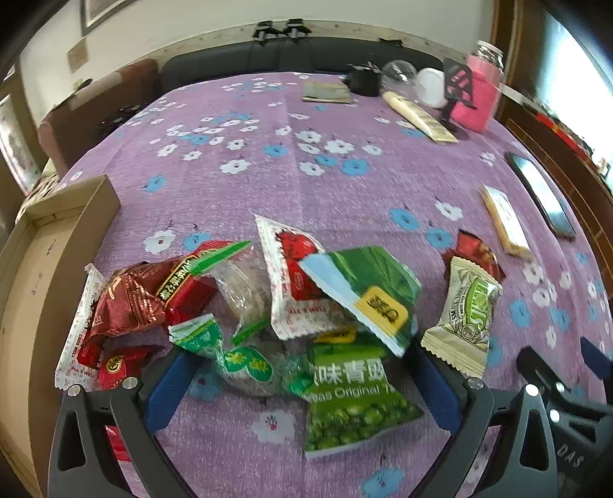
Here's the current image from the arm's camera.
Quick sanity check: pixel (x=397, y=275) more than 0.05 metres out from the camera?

Yep

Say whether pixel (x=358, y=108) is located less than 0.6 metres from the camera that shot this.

Yep

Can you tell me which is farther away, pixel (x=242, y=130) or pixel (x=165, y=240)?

Pixel (x=242, y=130)

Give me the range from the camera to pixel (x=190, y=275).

0.112 metres

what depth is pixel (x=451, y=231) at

0.155 metres

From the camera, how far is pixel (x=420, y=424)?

0.086 metres

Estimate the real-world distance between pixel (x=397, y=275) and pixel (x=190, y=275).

0.100 metres

